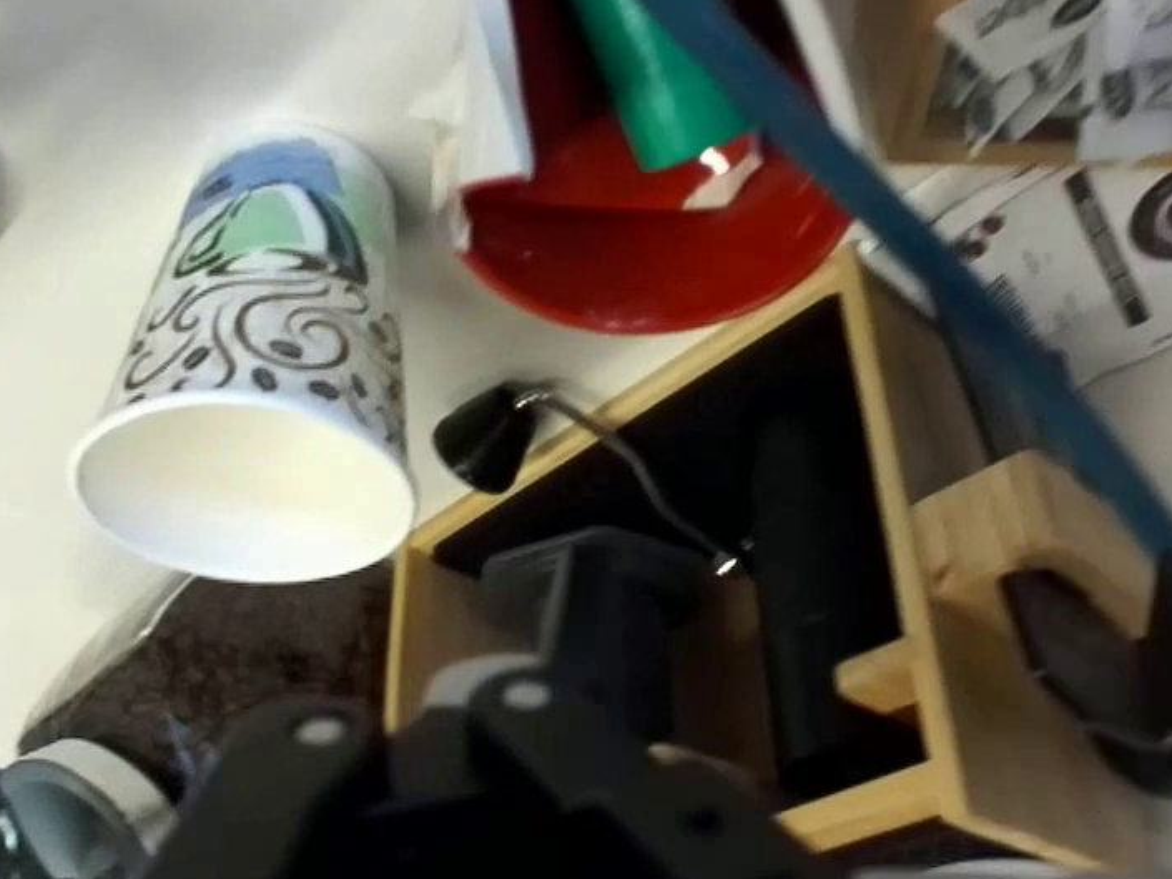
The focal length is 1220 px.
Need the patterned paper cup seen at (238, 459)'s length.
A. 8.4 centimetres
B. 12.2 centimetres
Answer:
B
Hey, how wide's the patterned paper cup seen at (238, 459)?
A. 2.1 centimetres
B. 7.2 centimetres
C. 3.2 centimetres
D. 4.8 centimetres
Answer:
B
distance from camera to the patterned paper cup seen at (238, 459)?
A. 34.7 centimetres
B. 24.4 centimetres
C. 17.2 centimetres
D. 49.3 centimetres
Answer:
A
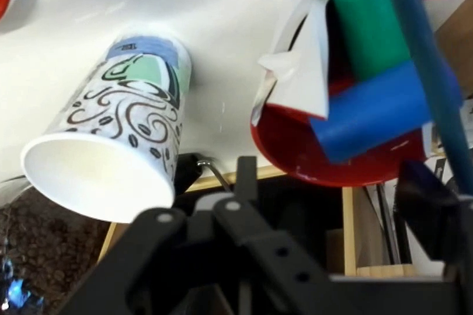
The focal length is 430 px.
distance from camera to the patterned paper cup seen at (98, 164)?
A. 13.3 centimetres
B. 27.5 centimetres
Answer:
B
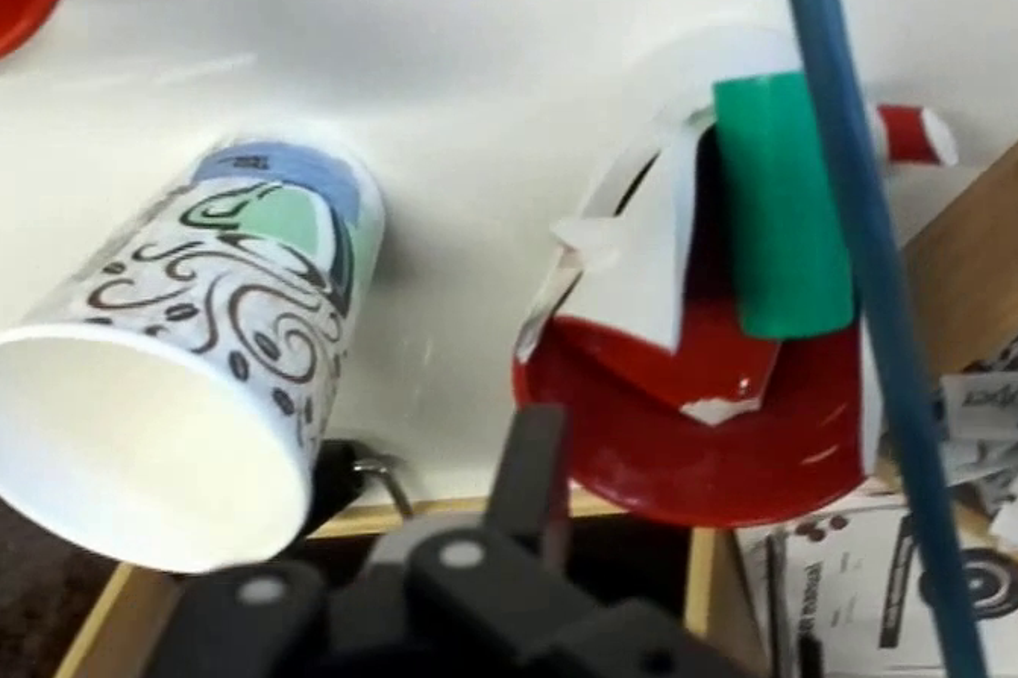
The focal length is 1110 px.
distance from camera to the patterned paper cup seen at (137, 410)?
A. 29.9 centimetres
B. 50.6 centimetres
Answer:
A
